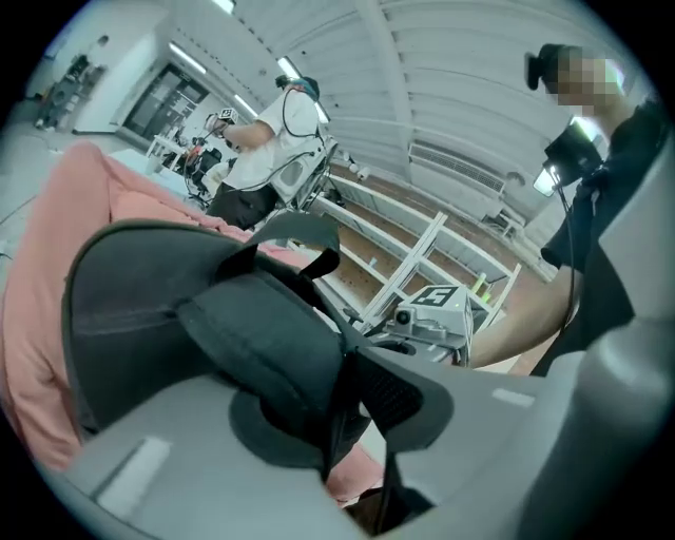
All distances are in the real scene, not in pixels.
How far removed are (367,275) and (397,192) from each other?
1601mm

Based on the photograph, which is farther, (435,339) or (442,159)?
(442,159)

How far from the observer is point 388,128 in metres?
1.909

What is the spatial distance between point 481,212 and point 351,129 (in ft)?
8.649

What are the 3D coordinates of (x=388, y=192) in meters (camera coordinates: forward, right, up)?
(2.673, 0.944, 1.419)

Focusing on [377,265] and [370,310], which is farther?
[377,265]

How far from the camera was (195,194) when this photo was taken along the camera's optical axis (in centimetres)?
245.1

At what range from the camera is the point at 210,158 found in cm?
232.9

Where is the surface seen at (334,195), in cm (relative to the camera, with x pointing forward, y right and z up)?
(250.1, -3.4, 123.5)

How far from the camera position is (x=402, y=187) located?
2.570 m

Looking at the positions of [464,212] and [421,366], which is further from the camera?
[464,212]

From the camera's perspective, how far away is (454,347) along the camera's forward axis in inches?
5.15

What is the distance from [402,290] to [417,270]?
0.355 meters

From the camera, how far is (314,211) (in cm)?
309.7

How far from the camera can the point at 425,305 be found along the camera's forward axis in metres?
0.177

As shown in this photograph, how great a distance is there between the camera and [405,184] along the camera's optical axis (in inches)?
95.49

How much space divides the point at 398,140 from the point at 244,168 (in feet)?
8.322

